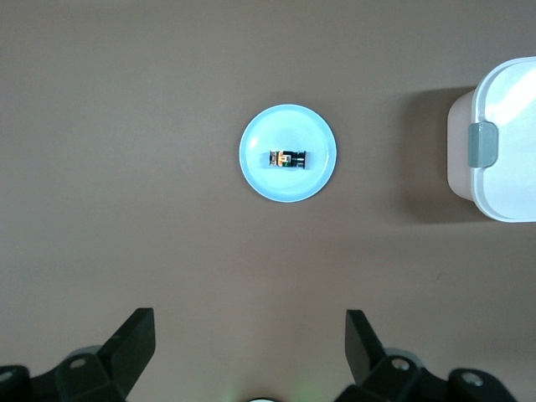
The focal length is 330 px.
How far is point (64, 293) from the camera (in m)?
0.702
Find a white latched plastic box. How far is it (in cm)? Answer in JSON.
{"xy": [502, 152], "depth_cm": 47.1}
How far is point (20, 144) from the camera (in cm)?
66.2
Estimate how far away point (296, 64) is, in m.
0.616
